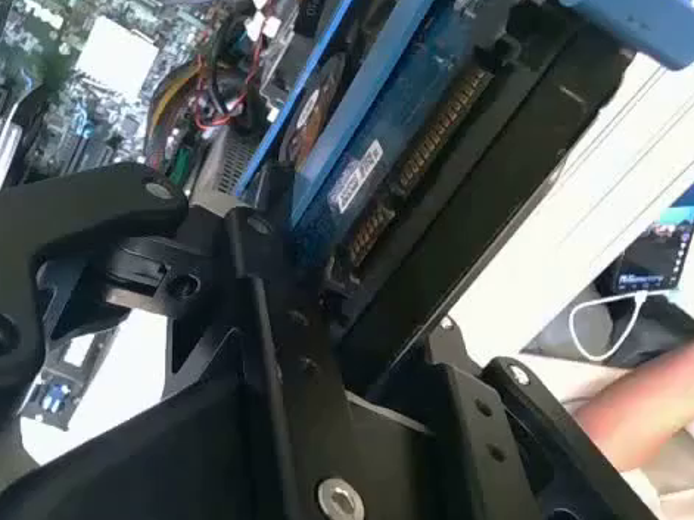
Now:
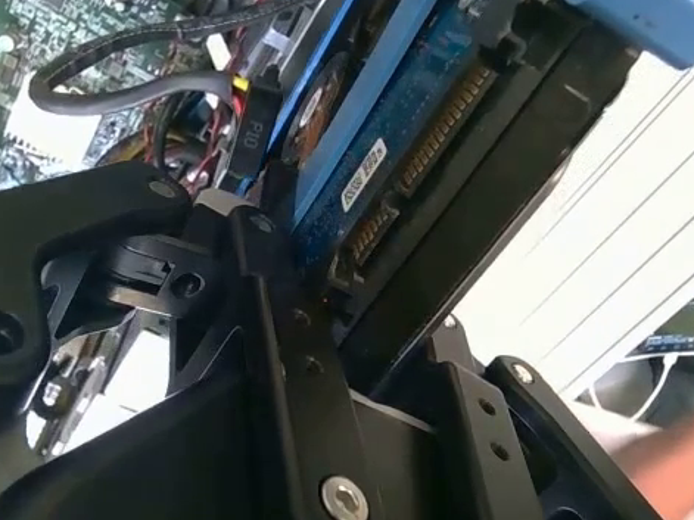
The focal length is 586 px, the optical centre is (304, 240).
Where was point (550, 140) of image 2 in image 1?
on the gripper
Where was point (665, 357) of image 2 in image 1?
[635, 297]
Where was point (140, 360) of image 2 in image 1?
hidden
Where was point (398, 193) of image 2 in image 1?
on the gripper
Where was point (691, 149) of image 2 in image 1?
[644, 88]
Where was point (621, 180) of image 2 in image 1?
hidden
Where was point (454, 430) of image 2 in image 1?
on the gripper
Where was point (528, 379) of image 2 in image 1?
on the gripper
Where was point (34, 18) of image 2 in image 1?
out of view
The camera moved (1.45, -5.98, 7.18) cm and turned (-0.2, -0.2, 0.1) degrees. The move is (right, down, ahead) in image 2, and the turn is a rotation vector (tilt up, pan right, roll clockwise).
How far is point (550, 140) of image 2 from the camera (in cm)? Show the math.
Match in image 1: it moves with the camera, so can't triangulate
Depth by eye ≈ 9.2 cm
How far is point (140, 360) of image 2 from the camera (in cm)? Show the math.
Match in image 1: hidden, so can't triangulate
Depth by eye ≈ 24.4 cm
